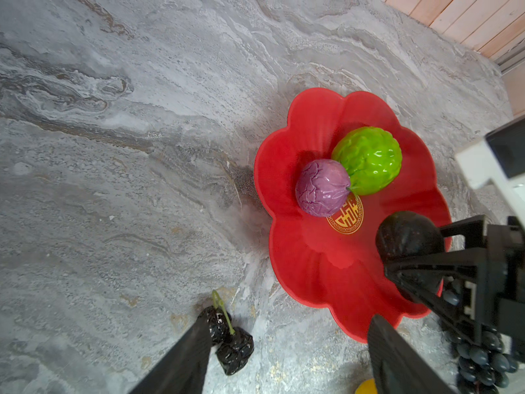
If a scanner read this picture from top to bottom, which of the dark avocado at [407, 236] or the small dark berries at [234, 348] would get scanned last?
The small dark berries

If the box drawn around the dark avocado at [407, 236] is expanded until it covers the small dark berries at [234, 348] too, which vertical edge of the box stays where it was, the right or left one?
Right

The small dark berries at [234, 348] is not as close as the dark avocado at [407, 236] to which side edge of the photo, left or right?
Right

